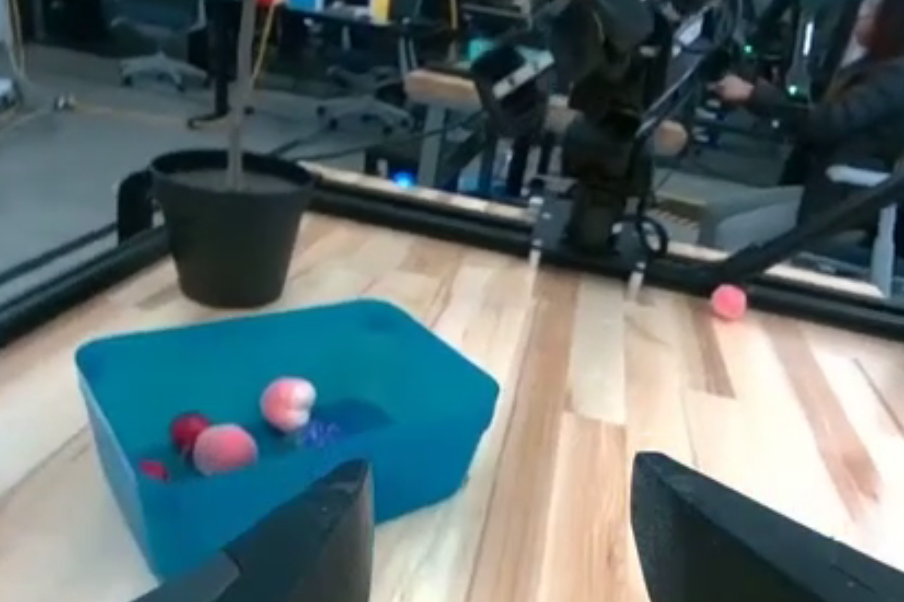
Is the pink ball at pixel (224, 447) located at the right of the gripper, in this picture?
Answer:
nope
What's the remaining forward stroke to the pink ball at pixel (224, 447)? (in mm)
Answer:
229 mm
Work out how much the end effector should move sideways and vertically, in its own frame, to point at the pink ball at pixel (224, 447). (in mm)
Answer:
left: 118 mm, then down: 108 mm
